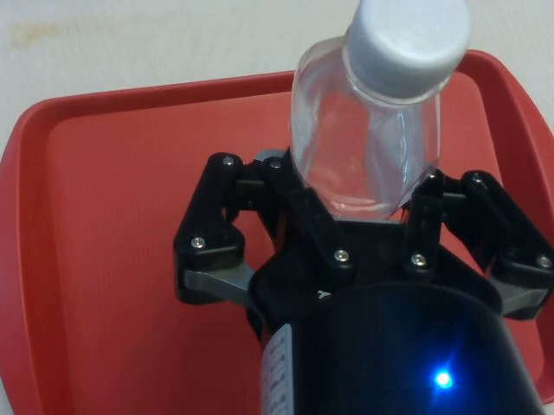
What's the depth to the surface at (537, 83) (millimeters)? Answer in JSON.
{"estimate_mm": 412}
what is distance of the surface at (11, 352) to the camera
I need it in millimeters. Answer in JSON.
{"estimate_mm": 319}
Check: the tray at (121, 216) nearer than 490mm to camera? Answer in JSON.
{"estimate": true}
